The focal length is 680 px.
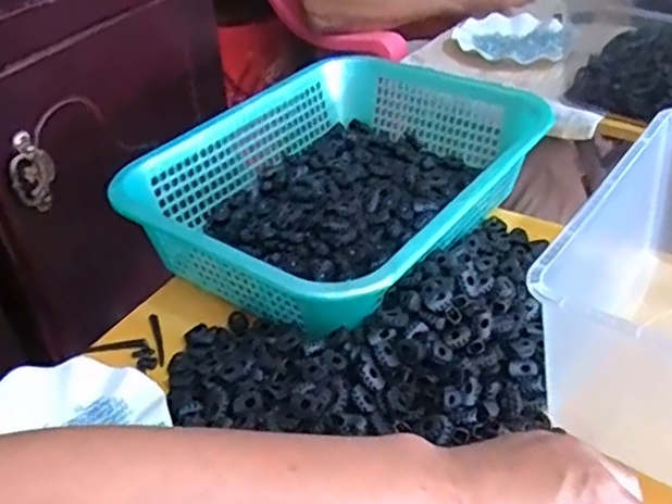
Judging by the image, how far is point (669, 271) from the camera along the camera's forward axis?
64.7 centimetres

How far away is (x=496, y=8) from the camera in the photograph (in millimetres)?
1120

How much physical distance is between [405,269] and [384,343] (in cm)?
5.7

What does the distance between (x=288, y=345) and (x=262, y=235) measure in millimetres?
154

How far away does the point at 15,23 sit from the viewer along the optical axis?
0.65 metres

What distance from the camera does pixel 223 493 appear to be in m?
0.31

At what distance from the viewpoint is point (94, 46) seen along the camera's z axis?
75.0cm

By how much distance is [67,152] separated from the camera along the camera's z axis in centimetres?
78.8

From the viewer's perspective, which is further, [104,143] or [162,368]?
[104,143]

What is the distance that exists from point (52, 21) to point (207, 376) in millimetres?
411

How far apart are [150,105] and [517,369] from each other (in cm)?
60.8

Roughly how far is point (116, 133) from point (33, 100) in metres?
0.16

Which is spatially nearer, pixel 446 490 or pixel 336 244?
pixel 446 490

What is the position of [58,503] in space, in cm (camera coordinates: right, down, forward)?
(-11.7, 10.6, 28.7)

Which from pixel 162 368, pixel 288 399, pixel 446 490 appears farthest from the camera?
pixel 162 368

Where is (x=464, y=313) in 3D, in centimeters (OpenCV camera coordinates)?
(9.9, 4.7, 52.3)

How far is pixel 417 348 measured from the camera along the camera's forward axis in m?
0.50

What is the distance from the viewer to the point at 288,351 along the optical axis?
51.6 cm

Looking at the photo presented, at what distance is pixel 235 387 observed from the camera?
500mm

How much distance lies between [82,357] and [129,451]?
10.40 inches

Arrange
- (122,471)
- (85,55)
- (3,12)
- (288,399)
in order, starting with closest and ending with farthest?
(122,471), (288,399), (3,12), (85,55)

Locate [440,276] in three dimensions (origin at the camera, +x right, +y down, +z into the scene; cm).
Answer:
(8.5, 2.0, 55.1)

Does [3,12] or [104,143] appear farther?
[104,143]
